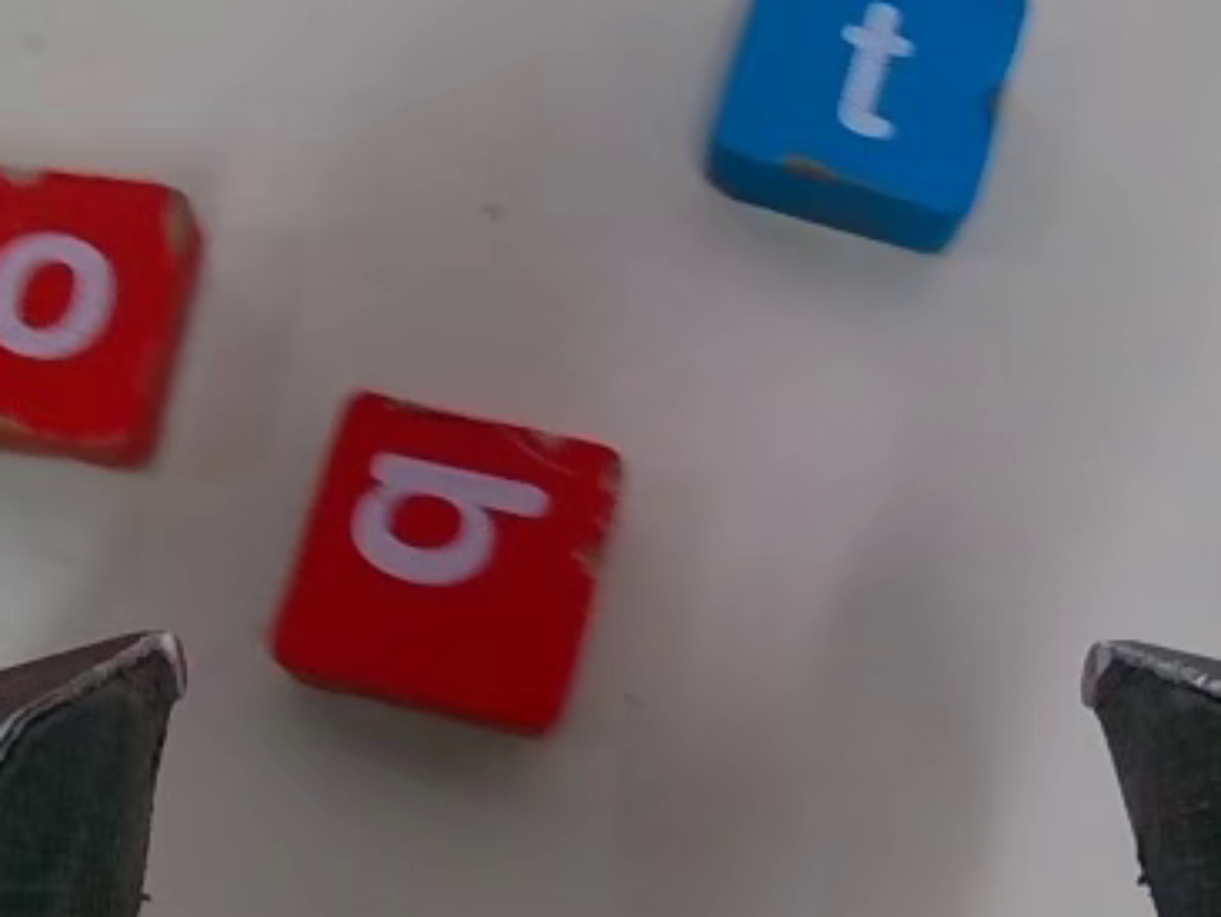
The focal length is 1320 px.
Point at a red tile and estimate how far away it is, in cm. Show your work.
Location: (445, 578)
Edge pixels: (309, 529), (591, 597)
Span in pixels = sqrt((591 - 309)^2 + (597 - 529)^2) = 290 px
True span ≈ 3.0 cm
Distance from the camera = focal length * true span / span in pixels = 1320 * 3.0 / 290 = 13.7 cm
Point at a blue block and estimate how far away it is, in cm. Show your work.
Location: (872, 61)
Edge pixels: (737, 53), (992, 122)
Span in pixels = sqrt((992 - 737)^2 + (122 - 53)^2) = 264 px
True span ≈ 3.0 cm
Distance from the camera = focal length * true span / span in pixels = 1320 * 3.0 / 264 = 15.0 cm
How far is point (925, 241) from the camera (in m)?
0.153
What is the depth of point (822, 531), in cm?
14.8
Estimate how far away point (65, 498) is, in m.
0.148
